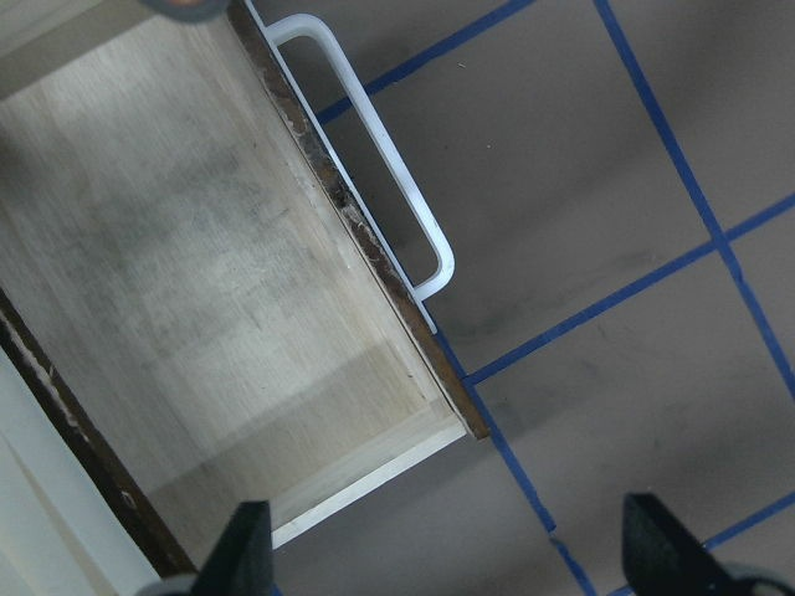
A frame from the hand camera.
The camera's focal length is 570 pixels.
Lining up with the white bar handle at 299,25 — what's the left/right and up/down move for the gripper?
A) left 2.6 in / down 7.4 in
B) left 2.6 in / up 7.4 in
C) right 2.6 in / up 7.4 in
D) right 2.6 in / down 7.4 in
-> B) left 2.6 in / up 7.4 in
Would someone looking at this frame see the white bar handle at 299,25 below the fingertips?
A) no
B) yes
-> A) no
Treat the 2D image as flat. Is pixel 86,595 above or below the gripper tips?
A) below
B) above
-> A) below
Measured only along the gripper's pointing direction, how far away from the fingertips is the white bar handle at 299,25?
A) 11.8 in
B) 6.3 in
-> B) 6.3 in
